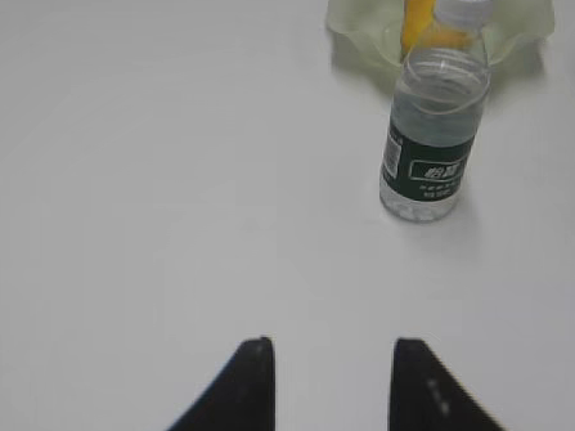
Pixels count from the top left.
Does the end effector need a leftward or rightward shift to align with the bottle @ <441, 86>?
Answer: right
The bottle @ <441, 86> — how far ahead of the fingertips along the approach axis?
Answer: 27.6 cm
